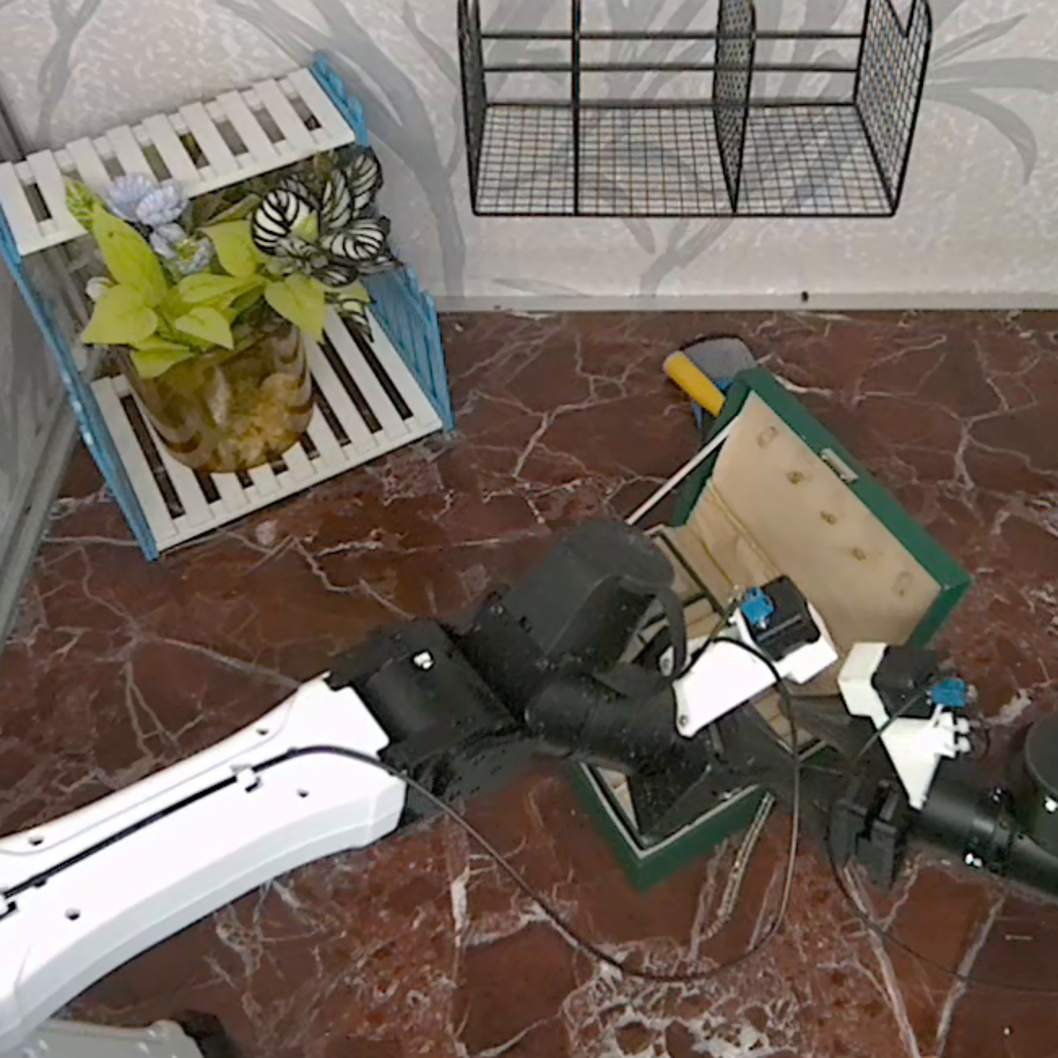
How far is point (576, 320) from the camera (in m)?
1.228
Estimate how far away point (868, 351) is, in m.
1.193
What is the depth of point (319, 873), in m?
0.867
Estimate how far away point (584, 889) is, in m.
0.864
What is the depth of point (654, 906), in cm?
85.4
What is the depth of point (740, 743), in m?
0.626
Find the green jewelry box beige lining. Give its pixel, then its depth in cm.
(792, 551), 90.1 cm
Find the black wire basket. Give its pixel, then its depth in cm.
(603, 80), 107.5 cm
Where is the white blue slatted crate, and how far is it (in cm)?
(221, 304), 89.3 cm
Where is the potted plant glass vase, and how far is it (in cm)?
(213, 320), 86.7 cm
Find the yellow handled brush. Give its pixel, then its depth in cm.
(702, 369), 115.4 cm
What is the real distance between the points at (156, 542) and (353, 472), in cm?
17.8
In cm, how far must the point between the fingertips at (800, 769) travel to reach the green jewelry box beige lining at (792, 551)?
23.2
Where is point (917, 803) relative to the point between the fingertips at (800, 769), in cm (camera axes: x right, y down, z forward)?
6.1, 1.1, -2.5
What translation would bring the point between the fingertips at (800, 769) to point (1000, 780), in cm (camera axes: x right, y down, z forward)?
11.1, 0.2, -1.4
